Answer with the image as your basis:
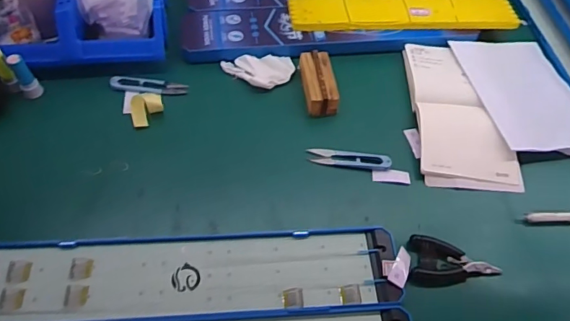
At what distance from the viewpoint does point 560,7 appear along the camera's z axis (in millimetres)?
735

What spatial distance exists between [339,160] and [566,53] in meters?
0.432

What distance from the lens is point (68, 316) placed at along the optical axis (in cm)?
44.3

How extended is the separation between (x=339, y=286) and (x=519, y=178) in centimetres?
28.2

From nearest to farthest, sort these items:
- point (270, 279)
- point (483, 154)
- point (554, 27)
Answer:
point (270, 279), point (483, 154), point (554, 27)

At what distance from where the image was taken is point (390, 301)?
0.463m

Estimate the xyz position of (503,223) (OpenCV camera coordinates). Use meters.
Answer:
(0.262, 0.076, 0.539)

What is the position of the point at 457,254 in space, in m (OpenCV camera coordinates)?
(0.191, 0.104, 0.496)

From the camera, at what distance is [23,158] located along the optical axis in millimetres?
562

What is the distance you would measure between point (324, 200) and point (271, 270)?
0.109 metres

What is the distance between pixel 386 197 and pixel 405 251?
0.073 meters

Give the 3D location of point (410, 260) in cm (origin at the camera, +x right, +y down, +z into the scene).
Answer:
(13.8, 11.0, 49.4)

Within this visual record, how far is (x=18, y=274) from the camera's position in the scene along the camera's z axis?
0.465 m

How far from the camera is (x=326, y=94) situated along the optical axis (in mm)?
590

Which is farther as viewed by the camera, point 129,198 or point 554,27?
point 554,27

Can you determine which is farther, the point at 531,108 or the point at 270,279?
the point at 531,108

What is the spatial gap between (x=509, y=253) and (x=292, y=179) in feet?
0.863

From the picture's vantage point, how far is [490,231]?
530 mm

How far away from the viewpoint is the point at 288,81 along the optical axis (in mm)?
636

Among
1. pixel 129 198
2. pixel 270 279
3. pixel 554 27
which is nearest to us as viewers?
pixel 270 279

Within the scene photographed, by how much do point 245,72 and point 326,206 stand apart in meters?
0.228

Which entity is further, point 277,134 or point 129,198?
point 277,134

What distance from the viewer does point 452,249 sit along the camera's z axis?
49.9cm
